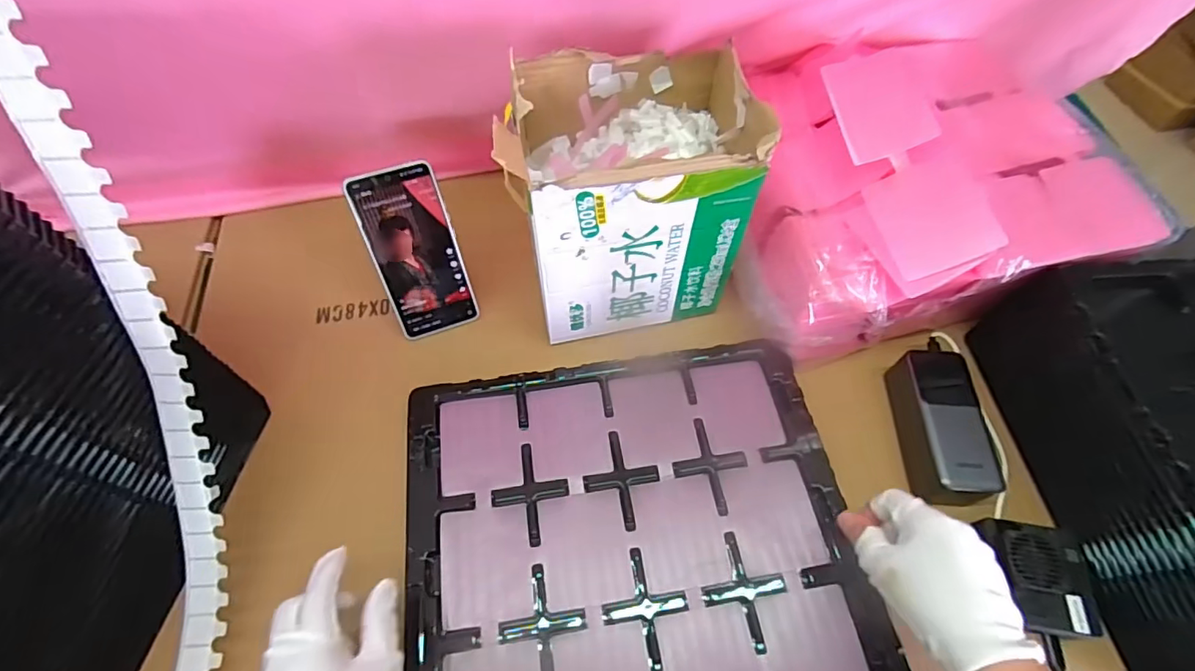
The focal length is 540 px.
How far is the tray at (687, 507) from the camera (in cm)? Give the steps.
Edge pixels: (404, 633), (896, 633)
True size parallel to the image plane ≈ 41.2 cm
Size in the image = 896 - 404 = 492 px
Depth = focal length * true size / size in the image = 540 * 41.2 / 492 = 45.2 cm
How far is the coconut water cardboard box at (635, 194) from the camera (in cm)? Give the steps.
Edge pixels: (585, 50), (585, 338)
True size parallel to the image plane ≈ 26.5 cm
Size in the image = 338 - 50 = 288 px
Depth = focal length * true size / size in the image = 540 * 26.5 / 288 = 49.7 cm
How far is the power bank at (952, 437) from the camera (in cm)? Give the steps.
Edge pixels: (923, 350), (962, 505)
True size parallel to the image plane ≈ 14.4 cm
Size in the image = sqrt((962 - 923)^2 + (505 - 350)^2) = 160 px
Depth = focal length * true size / size in the image = 540 * 14.4 / 160 = 48.6 cm
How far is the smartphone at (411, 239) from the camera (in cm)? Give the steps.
Edge pixels: (384, 169), (438, 333)
True size parallel to the image plane ≈ 16.4 cm
Size in the image = sqrt((438 - 384)^2 + (333 - 169)^2) = 173 px
Depth = focal length * true size / size in the image = 540 * 16.4 / 173 = 51.2 cm
